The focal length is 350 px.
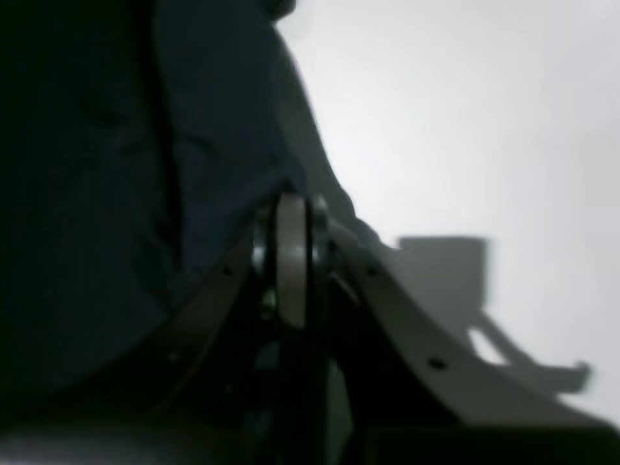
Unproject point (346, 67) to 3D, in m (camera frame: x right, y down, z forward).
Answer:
(0.018, -0.084, 0.180)

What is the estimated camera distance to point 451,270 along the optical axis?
7.12 inches

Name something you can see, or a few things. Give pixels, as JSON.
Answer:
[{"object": "t-shirt", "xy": [44, 194]}]

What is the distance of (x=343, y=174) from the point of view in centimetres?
18.4

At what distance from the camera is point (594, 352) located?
174mm

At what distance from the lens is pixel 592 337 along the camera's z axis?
17.4cm

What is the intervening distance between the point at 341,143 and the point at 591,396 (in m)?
0.175

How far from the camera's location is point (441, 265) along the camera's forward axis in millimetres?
181

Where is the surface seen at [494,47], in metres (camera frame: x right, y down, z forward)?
(0.086, -0.086, 0.167)

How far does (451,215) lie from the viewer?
0.178 m

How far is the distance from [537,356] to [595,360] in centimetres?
2.6

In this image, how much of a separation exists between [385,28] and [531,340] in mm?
170

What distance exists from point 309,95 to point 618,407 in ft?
0.708

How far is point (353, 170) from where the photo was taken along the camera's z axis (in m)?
0.183

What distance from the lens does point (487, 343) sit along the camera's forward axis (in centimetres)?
18.1
